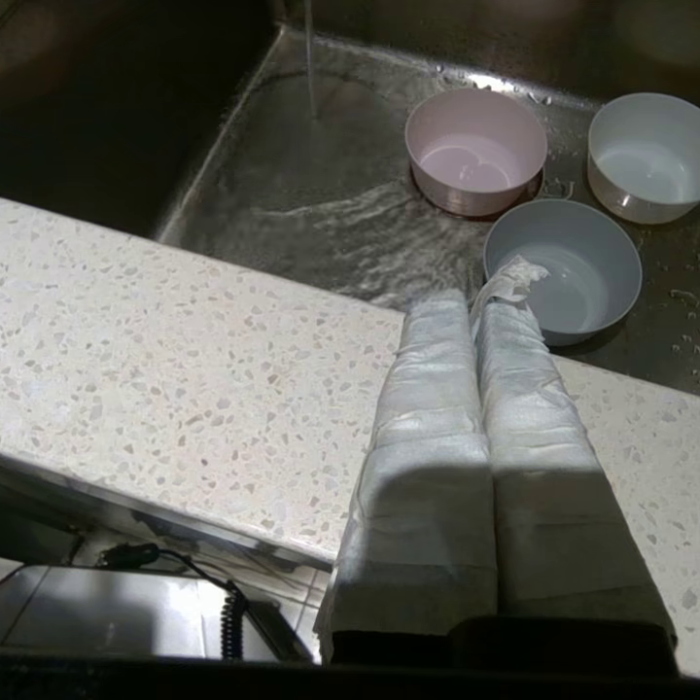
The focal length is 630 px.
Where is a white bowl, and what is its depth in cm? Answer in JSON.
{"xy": [657, 155], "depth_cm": 56.8}
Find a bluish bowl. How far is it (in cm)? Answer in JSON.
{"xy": [563, 261], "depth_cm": 51.7}
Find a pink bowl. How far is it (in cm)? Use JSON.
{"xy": [475, 151], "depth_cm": 57.5}
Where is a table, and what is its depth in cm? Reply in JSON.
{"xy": [75, 320], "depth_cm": 24.3}
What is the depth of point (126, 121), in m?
0.46
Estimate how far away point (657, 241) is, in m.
0.54
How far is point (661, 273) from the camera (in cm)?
52.0
